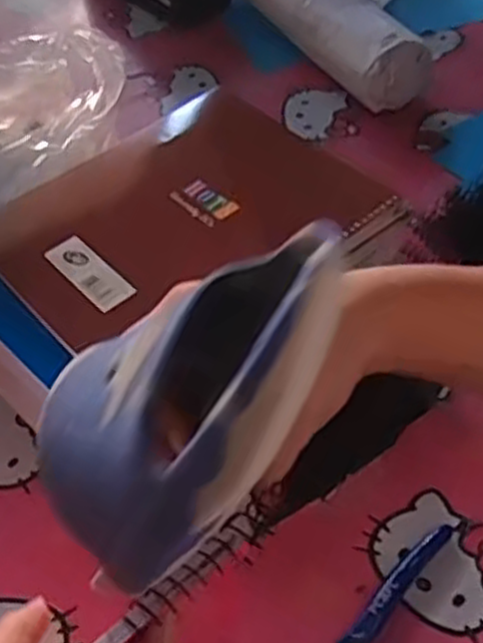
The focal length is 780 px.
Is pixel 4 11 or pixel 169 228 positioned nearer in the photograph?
pixel 169 228

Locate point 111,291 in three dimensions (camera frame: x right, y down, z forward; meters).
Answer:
(-0.086, -0.020, 0.509)

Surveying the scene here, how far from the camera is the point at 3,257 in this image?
55.0 cm

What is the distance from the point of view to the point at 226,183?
57.0 centimetres

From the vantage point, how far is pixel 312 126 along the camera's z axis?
0.75 metres

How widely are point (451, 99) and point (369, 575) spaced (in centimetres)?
53.6

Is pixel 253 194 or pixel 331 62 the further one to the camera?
pixel 331 62

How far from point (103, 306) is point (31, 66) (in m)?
0.28

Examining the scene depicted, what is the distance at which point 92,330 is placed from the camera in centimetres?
49.1

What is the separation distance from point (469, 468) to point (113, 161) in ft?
1.12

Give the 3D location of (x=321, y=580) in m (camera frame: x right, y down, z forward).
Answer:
(0.046, 0.151, 0.462)

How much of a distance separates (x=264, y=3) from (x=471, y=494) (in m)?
0.58

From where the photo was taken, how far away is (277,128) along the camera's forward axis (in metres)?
0.61

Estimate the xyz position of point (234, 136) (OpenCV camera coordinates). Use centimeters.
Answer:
(-0.6, -13.9, 58.5)

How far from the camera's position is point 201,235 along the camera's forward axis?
1.794 feet

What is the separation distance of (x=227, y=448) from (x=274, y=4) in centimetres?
74.3

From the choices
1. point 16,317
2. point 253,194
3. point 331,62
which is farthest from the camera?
point 331,62

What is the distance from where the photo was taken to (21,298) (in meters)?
0.52

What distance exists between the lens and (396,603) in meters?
0.45

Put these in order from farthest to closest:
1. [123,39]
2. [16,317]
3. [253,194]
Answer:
[123,39] → [253,194] → [16,317]

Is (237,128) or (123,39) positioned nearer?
(237,128)

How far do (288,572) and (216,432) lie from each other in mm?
313

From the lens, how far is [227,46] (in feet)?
2.60
